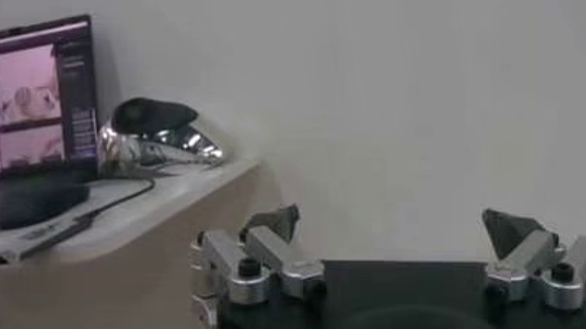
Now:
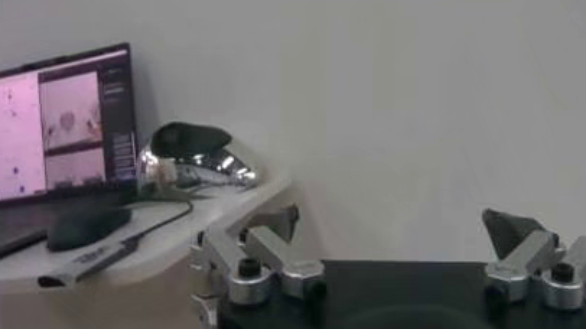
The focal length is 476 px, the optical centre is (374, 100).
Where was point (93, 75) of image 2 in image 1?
[50, 48]
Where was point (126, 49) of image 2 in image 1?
[86, 21]
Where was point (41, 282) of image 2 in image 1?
out of view
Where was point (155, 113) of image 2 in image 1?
[117, 88]
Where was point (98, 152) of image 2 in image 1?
[57, 128]
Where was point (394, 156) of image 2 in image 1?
[366, 135]
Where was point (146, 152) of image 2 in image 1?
[107, 128]
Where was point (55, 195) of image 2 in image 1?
[10, 173]
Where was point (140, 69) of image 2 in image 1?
[102, 42]
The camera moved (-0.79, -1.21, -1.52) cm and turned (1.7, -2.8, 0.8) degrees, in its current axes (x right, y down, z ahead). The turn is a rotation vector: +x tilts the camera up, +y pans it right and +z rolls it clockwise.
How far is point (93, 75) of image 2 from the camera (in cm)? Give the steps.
Same point in image 1: (50, 48)
Lens distortion: small
Without the rotation = (50, 48) rotated by (-1.7, 2.8, -0.8) degrees = (83, 68)
Parallax in x = 83 − 93 = -10 px
Pixels from centre = 83 − 374 = -291 px
Depth = (focal length × move right − pixels from centre × move ahead) / parallax = (476 × (-0.79) − (-291) × (-1.52)) / (-10) = (-376.04 − 442.32) / (-10) = -818.36 / (-10) = 81.8 cm
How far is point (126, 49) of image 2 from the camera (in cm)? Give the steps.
Same point in image 1: (86, 21)
Lens distortion: small
Without the rotation = (86, 21) rotated by (-1.7, 2.8, -0.8) degrees = (117, 41)
Parallax in x = 117 − 126 = -9 px, too small to triangulate
Depth by eye ≈ 79.9 cm
